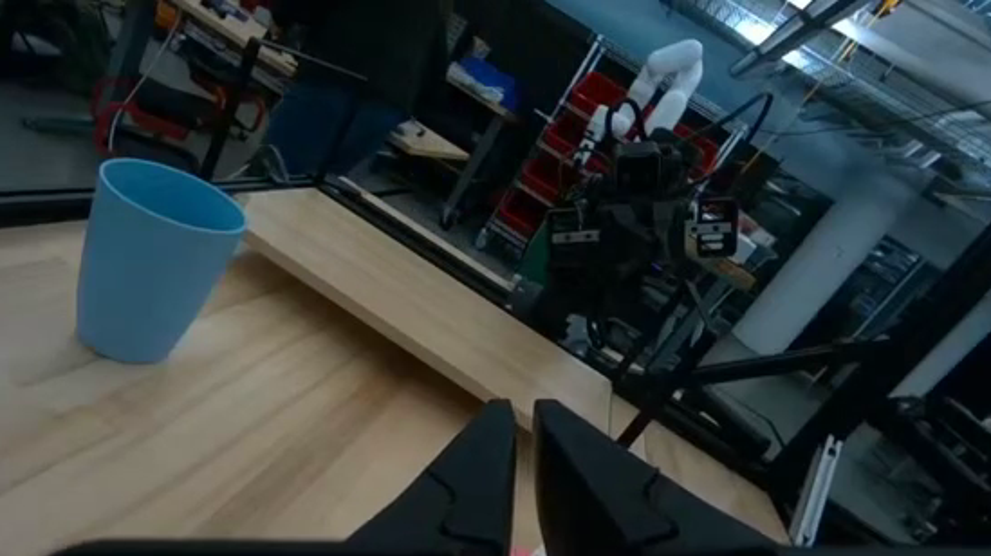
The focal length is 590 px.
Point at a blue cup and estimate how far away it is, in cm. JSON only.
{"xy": [156, 257], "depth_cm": 30.6}
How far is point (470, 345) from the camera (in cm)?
52.3
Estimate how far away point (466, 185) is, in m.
4.384
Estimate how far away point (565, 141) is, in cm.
429.7
